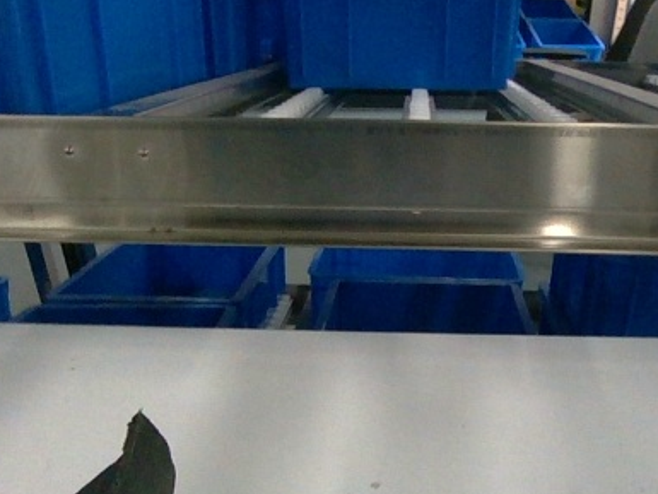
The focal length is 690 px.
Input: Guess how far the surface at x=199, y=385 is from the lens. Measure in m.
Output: 0.542m
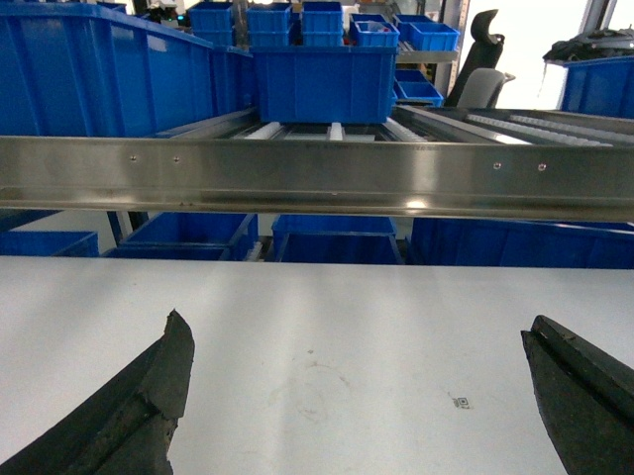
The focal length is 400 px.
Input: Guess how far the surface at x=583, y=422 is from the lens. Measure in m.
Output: 0.077m
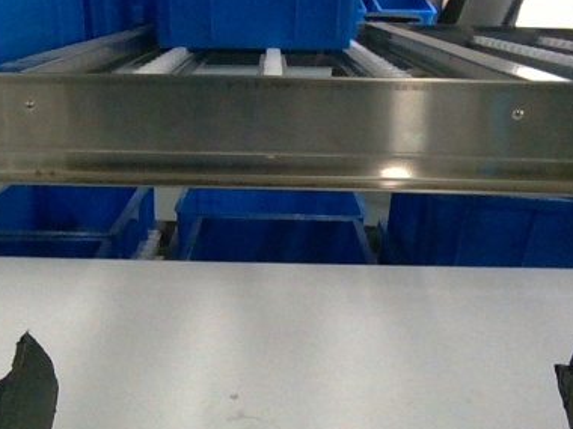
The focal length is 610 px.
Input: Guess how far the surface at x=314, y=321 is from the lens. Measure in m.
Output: 0.523m
